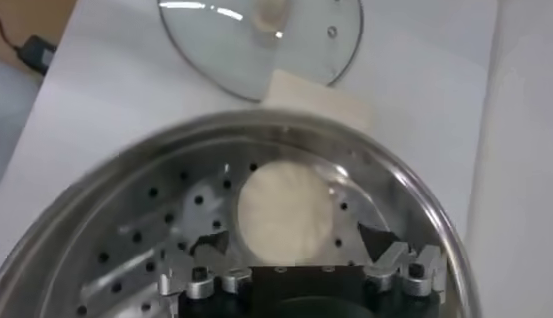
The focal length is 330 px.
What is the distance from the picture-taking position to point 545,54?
0.47 metres

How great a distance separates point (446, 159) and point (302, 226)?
361 millimetres

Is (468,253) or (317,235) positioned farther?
(468,253)

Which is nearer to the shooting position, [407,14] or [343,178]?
[343,178]

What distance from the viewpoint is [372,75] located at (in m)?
0.48

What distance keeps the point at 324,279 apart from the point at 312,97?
0.13 m

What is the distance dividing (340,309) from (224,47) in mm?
368

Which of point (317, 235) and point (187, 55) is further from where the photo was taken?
point (187, 55)

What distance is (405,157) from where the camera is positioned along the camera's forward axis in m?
0.47

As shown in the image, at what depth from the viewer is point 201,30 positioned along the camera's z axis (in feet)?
1.38

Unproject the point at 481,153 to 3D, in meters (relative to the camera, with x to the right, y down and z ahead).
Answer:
(0.321, -0.009, 0.510)

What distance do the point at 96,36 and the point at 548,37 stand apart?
24.41 inches

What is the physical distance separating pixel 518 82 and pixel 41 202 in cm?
65.9

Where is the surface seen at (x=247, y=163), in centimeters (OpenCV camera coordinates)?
(-2.3, 0.4, 26.4)

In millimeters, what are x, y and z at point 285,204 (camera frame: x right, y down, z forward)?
(6, 31, 224)

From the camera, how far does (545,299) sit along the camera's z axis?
378 mm

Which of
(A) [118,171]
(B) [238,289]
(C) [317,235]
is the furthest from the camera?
(C) [317,235]

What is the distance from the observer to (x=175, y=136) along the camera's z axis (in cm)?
19.0

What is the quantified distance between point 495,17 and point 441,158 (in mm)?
279

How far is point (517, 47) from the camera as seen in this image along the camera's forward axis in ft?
1.71

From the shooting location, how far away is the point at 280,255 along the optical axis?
0.23 m

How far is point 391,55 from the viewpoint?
1.603ft

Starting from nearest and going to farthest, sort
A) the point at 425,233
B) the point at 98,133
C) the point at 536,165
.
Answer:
the point at 425,233, the point at 98,133, the point at 536,165
